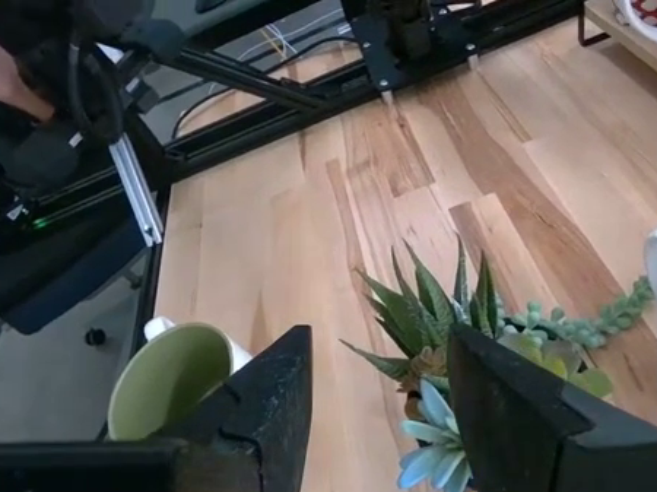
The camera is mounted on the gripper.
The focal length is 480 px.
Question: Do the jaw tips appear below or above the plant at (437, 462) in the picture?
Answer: above

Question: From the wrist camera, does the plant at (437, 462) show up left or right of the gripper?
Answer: right

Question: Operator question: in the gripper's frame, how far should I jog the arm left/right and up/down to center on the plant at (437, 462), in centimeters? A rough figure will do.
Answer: right by 4, down by 11

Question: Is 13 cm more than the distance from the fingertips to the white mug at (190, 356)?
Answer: no

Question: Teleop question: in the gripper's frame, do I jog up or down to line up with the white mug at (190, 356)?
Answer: down

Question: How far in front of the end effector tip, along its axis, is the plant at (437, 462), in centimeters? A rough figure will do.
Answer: 8

